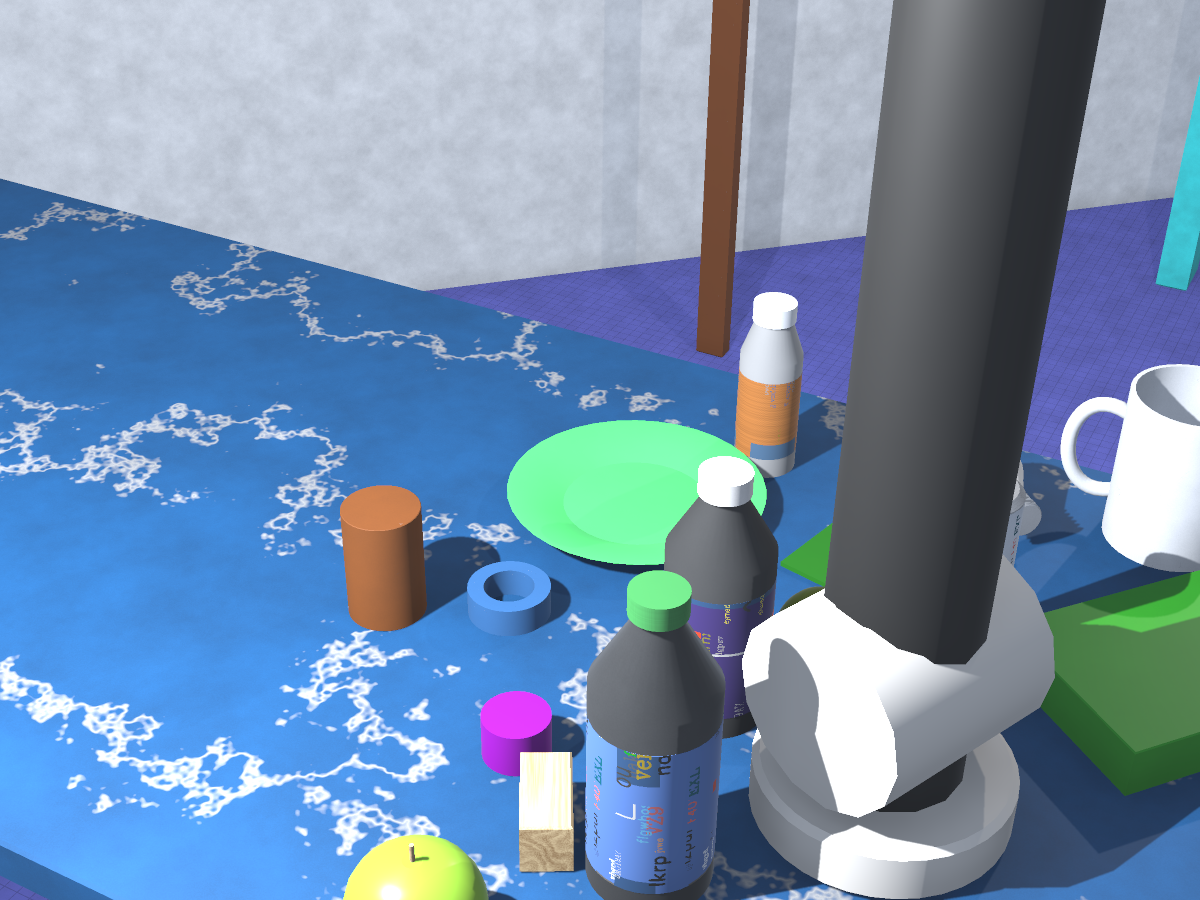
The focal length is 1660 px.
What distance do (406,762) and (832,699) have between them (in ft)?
0.848

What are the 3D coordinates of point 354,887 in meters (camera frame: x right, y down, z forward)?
(-0.116, 0.206, 0.783)

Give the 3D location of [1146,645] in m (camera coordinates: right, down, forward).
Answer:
(0.321, 0.115, 0.975)

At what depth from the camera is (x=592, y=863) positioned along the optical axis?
84.6 cm

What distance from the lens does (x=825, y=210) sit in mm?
3555

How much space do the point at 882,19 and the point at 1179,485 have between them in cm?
247.7

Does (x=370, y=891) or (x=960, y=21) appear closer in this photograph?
(x=960, y=21)

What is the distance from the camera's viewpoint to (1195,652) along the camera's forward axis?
0.970 metres

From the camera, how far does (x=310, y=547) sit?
3.620 feet

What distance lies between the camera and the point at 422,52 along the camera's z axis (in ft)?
10.215

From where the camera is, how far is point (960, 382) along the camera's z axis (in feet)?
2.346

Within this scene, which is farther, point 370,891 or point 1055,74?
point 370,891

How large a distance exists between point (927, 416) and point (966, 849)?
0.247m

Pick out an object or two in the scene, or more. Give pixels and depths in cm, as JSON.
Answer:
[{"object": "block", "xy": [546, 812], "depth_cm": 85.5}, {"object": "cylinder", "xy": [384, 557], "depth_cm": 99.9}]

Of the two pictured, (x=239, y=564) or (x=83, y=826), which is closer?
(x=83, y=826)

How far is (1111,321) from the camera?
3295mm

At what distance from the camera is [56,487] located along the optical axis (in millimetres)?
1160

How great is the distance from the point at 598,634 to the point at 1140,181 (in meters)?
3.079
